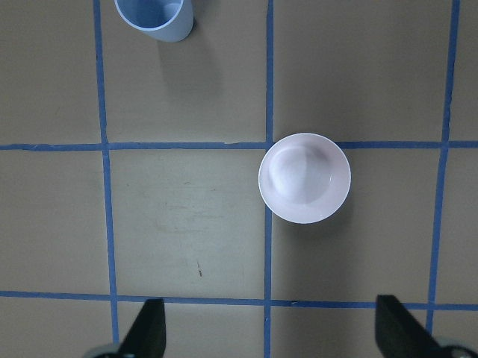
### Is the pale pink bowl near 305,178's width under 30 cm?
yes

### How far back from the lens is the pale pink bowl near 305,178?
Roughly 49.0 cm from the viewpoint.

